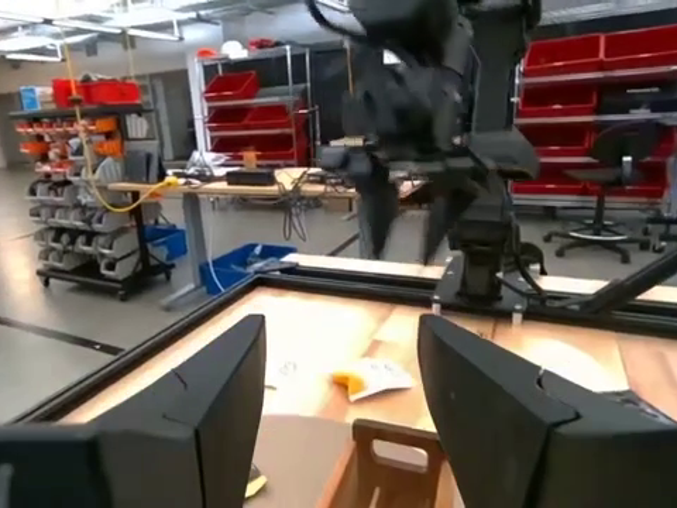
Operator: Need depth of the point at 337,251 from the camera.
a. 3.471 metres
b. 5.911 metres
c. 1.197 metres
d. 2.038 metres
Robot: a.
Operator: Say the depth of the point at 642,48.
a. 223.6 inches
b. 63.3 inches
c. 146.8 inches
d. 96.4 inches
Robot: c.
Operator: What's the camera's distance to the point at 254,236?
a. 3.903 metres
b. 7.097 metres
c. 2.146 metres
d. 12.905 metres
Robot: a.
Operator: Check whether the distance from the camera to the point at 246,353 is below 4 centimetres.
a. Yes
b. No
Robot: b.
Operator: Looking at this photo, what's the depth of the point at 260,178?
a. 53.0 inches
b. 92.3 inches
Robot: b.
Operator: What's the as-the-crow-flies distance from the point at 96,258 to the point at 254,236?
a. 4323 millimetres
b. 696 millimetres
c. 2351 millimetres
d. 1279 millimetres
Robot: d.
